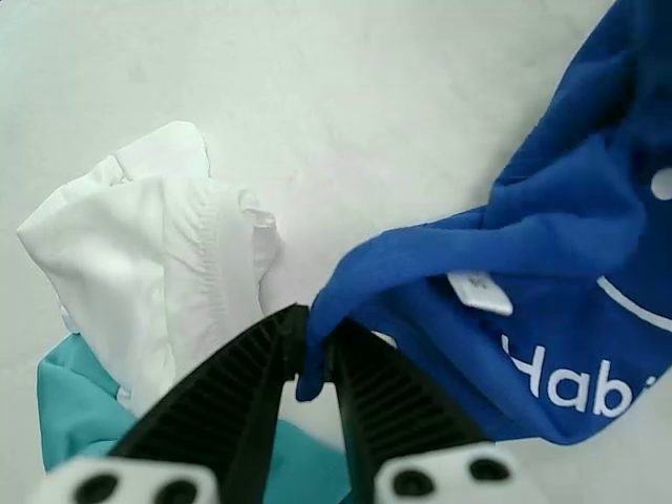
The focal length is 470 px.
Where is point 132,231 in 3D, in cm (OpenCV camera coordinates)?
(-11.0, -1.1, 25.9)

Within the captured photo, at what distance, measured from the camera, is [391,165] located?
9.35 inches

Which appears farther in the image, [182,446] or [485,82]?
[485,82]

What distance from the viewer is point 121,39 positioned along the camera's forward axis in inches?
13.55

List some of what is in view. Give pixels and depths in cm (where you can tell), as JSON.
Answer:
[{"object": "white shirt", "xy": [158, 263], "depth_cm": 25.5}, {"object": "teal shirt", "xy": [74, 404], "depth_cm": 26.7}, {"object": "blue shirt", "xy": [546, 306]}]

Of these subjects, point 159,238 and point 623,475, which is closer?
point 623,475

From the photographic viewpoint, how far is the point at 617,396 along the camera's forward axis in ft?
0.556

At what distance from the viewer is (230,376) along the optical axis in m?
0.102

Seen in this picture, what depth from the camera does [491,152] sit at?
215 millimetres

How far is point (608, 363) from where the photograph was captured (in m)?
0.169

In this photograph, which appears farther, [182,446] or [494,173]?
[494,173]

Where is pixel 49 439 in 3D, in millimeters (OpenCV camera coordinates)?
(-157, 103, 261)

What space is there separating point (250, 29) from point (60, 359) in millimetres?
244

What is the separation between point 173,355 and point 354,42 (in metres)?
0.185

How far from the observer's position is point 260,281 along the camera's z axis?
27.1 cm

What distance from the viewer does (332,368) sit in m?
0.119

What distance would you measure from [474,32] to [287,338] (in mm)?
178

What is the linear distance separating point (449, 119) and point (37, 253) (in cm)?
25.7
